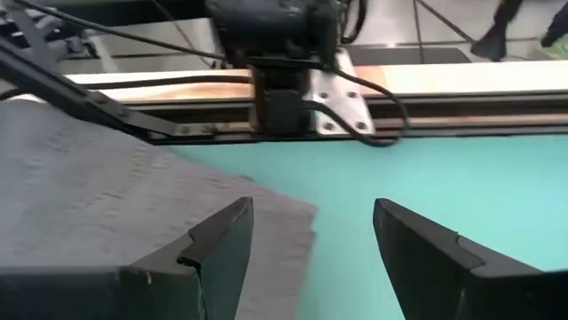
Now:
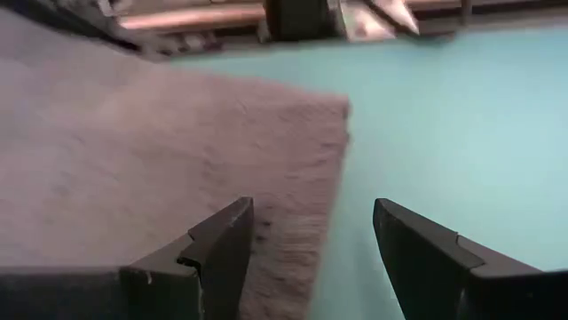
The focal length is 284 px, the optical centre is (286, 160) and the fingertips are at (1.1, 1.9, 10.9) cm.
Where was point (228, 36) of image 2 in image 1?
[221, 128]
